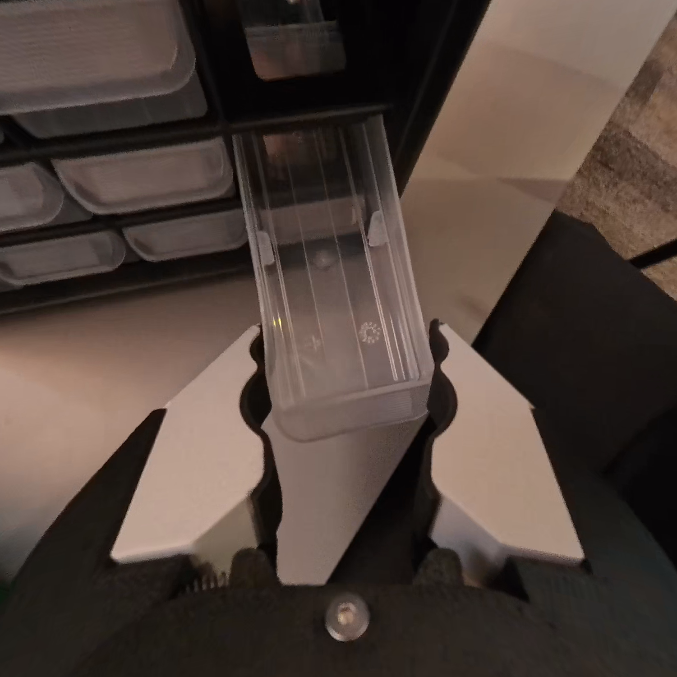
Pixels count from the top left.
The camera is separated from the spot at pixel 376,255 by 5.7 inches.
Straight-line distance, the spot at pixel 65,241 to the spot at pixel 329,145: 4.9 inches.
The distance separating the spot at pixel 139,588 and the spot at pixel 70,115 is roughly 5.1 inches.
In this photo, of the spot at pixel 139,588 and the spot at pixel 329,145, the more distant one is the spot at pixel 329,145.
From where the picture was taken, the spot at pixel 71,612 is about 2.0 inches away.
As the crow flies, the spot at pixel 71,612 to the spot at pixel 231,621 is 1.0 inches.
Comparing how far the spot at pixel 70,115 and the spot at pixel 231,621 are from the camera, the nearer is the spot at pixel 231,621.
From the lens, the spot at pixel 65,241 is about 6.6 inches away.
